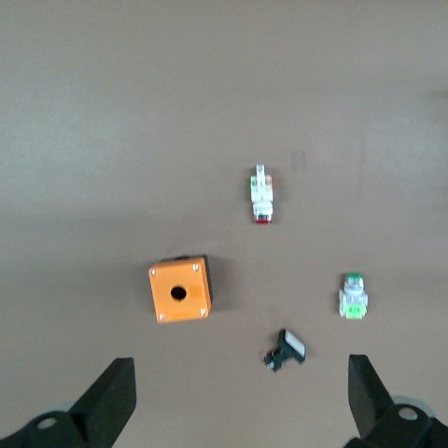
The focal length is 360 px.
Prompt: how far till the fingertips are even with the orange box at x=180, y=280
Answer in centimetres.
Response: 32.6 centimetres.

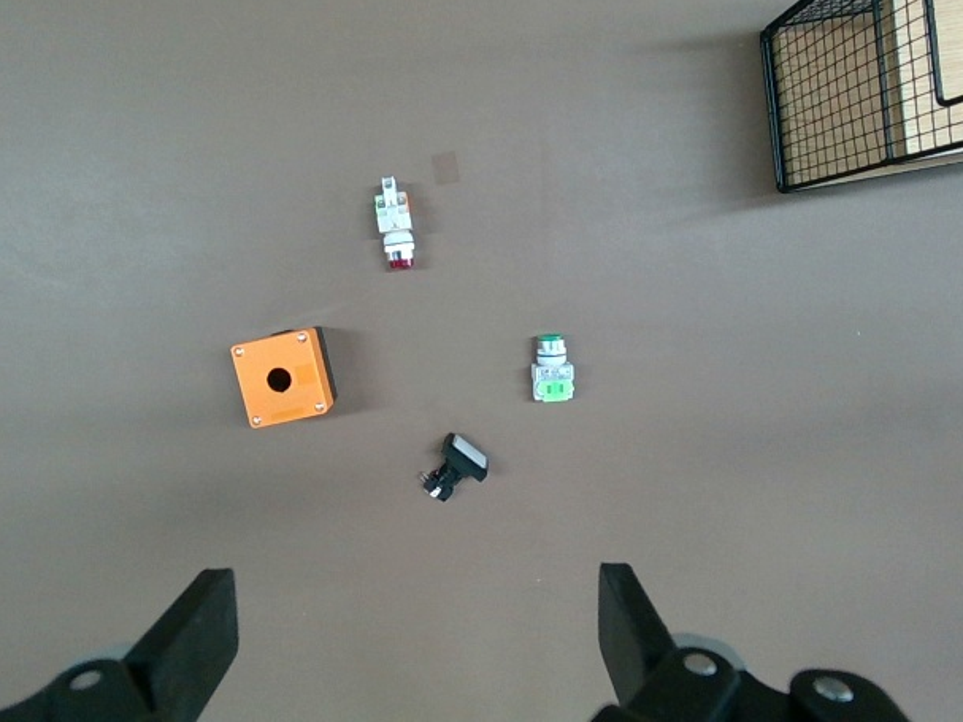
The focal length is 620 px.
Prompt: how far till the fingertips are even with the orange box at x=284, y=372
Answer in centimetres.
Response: 39.2 centimetres.

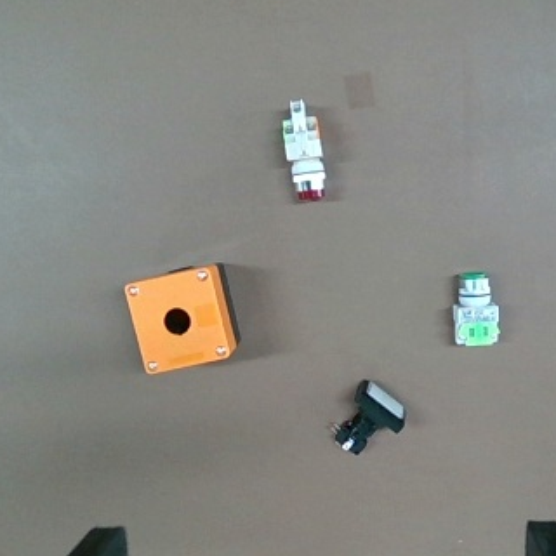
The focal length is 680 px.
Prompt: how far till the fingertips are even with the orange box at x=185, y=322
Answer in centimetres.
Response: 39.2 centimetres.

